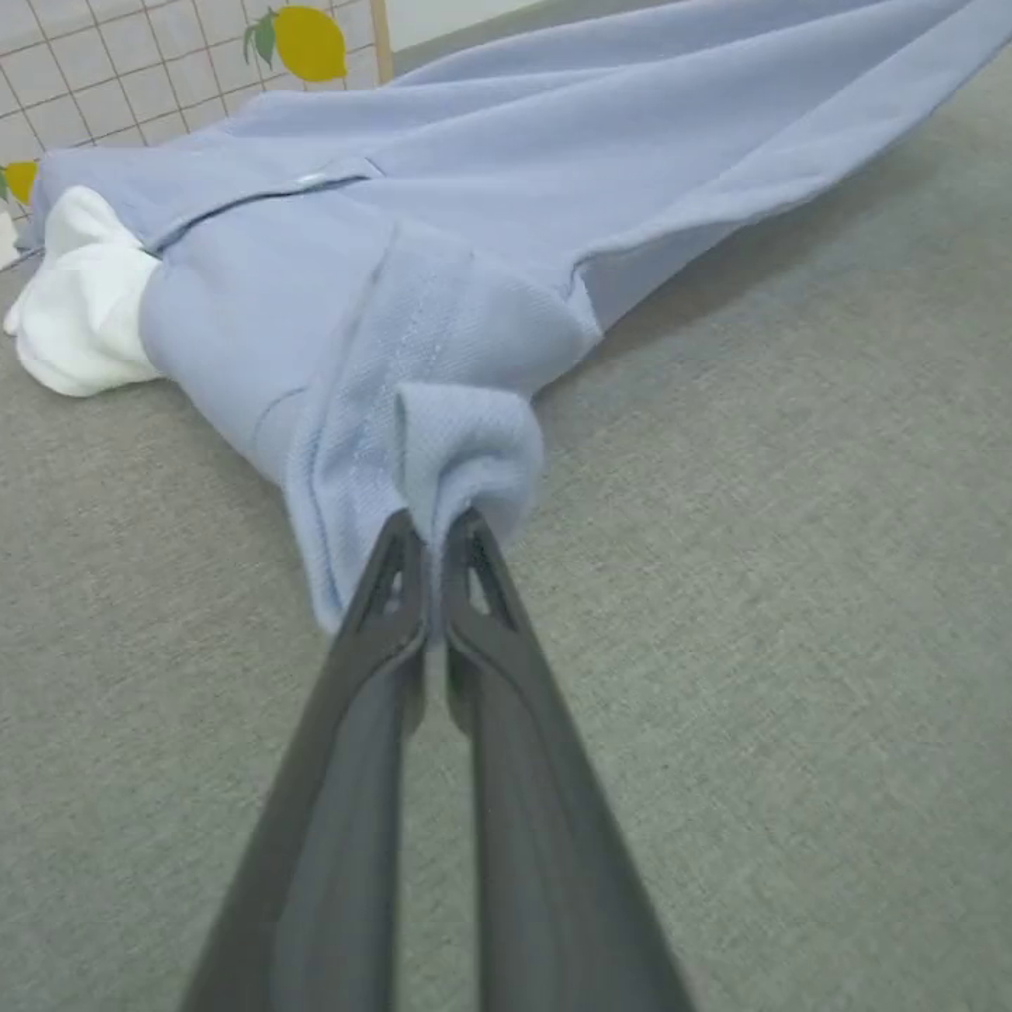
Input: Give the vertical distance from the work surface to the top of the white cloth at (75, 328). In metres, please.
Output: 0.023 m.
